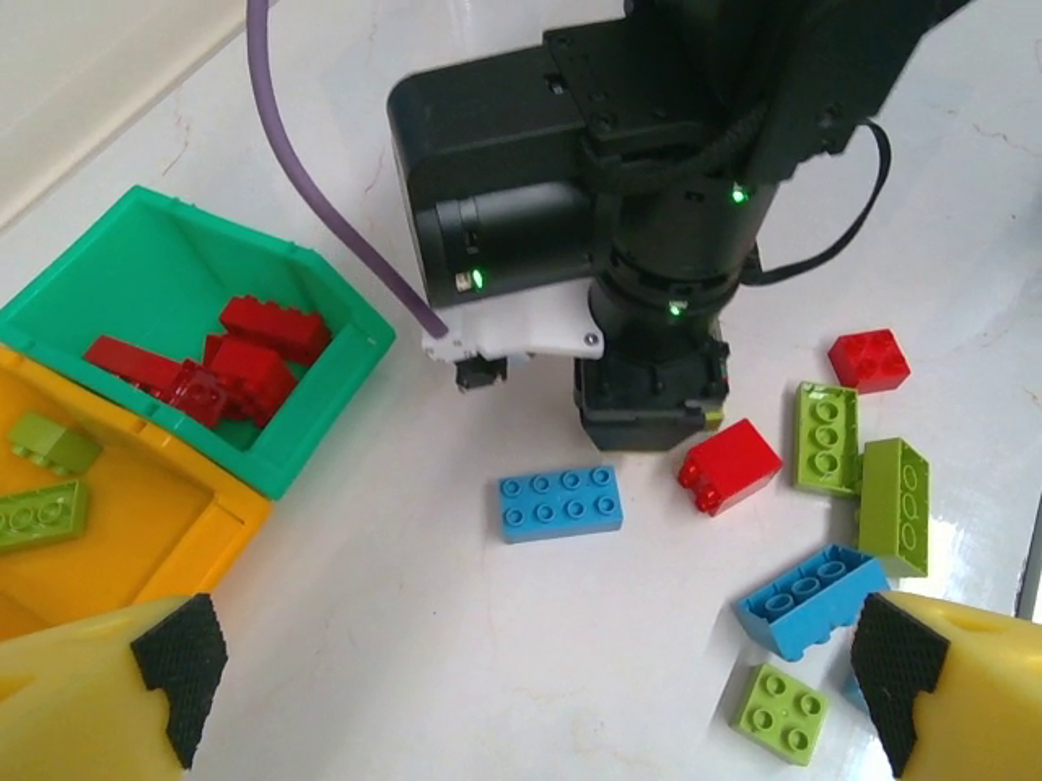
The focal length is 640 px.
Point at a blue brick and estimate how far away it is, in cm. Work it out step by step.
Position in the image: (544, 505)
Endpoints: (502, 511), (619, 496)
Span in pixels = √((619 − 502)² + (511 − 496)²) = 118 px
Real span ≈ 6.2 cm
Depth = focal length × real span ÷ span in pixels = 640 × 6.2 ÷ 118 = 33.6 cm
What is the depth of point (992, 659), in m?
0.068
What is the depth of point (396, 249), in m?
0.454
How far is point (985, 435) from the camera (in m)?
0.361
